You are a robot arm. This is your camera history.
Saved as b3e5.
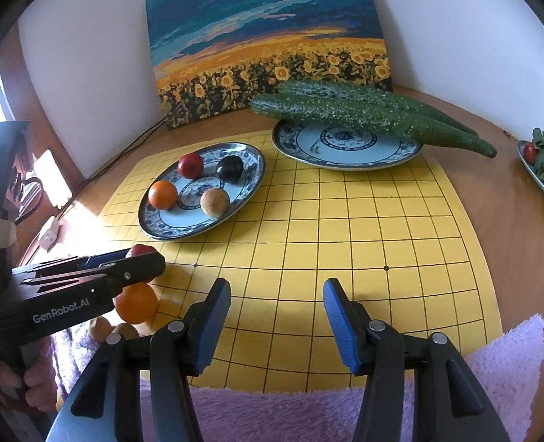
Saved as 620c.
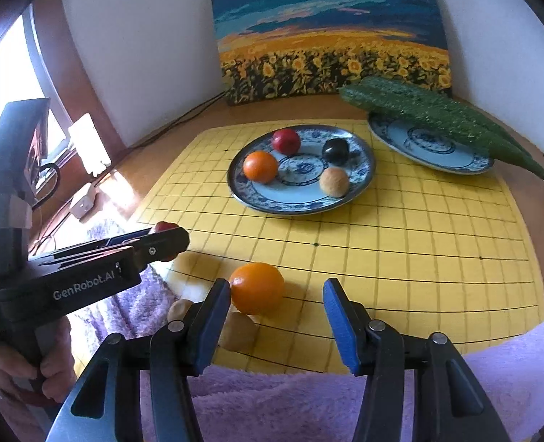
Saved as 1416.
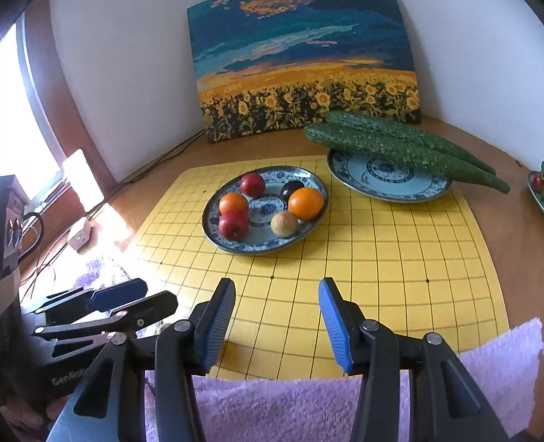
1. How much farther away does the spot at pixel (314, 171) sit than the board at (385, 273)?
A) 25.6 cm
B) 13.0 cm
B
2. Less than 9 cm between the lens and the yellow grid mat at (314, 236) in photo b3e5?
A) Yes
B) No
B
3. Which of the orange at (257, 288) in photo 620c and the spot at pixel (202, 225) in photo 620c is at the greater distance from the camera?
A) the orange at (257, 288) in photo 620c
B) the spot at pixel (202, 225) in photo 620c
B
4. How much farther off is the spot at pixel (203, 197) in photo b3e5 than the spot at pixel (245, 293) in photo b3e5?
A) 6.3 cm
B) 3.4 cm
B
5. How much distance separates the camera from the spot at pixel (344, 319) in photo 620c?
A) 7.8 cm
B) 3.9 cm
A
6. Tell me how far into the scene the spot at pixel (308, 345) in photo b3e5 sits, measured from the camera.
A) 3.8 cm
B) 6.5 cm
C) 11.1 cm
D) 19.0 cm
C
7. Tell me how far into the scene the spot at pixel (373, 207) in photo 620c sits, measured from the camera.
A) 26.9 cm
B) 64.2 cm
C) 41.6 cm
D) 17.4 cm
D
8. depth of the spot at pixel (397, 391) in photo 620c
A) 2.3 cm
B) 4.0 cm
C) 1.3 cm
B
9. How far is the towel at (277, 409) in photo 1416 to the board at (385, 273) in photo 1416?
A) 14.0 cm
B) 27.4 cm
A
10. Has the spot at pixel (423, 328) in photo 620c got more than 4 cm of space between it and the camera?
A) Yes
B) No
A
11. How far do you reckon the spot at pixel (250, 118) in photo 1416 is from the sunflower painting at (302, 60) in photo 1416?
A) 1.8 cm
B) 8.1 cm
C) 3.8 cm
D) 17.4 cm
D
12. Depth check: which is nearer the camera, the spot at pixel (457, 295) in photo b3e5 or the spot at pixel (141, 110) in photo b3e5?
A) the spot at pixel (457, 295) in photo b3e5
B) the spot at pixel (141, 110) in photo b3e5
A
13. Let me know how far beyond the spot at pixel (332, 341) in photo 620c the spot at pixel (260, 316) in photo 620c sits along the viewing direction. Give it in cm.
2.1 cm
